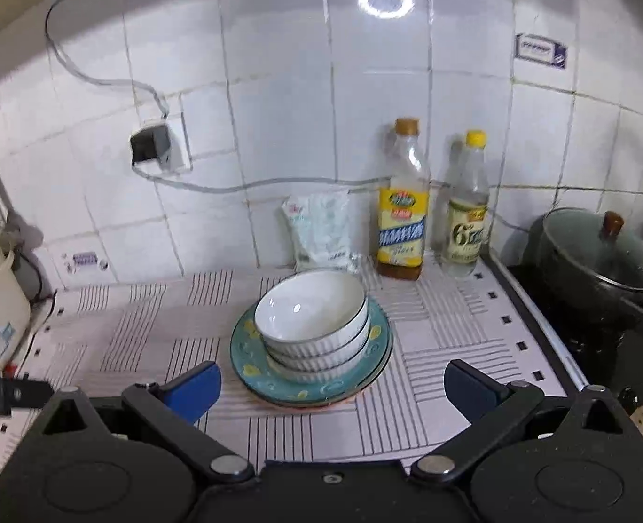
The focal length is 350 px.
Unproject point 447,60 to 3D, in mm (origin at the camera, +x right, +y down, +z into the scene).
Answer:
(191, -315, 453)

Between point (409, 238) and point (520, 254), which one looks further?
point (520, 254)

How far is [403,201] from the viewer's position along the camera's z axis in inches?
19.80

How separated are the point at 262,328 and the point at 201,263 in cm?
32.8

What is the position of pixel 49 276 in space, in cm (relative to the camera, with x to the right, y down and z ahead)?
(-60.6, 2.1, 60.4)

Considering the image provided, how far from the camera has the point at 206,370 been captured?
121 millimetres

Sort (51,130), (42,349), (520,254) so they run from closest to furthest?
(51,130) → (42,349) → (520,254)

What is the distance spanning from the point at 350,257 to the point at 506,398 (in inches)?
20.18

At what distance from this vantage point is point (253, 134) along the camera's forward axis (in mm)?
508

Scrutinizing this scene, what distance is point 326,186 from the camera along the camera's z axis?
56.8cm

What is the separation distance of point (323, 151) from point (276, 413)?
387 millimetres

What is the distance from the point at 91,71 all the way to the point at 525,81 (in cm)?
71.1

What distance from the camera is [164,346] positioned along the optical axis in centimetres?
49.2

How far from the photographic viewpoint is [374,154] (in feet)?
1.780

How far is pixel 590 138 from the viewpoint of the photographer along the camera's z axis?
0.526 meters

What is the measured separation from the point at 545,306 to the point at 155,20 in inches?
30.78

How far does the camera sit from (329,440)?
0.359 metres

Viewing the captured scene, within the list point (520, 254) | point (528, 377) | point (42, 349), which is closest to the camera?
point (528, 377)

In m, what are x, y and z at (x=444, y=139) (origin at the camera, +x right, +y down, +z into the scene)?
(0.202, -0.205, 0.531)

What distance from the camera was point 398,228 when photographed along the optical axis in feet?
1.746

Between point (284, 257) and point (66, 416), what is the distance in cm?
57.6

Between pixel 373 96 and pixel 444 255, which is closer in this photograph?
pixel 373 96

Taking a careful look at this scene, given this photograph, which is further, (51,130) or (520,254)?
(520,254)
